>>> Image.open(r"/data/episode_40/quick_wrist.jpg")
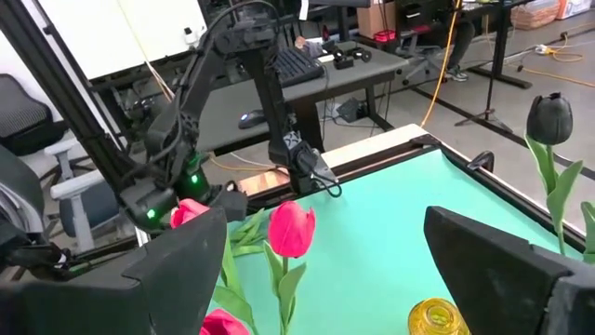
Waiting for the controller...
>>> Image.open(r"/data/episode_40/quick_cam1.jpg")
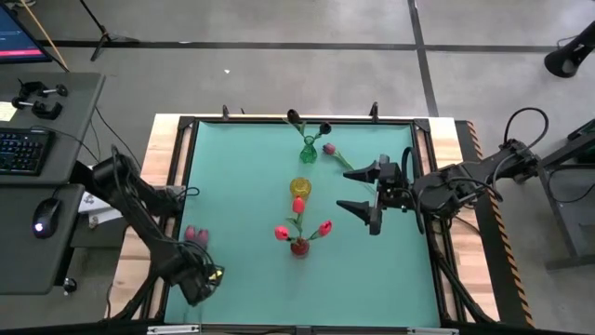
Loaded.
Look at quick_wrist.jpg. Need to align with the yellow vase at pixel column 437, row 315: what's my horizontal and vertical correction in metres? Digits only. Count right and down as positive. (0.151, 0.239)
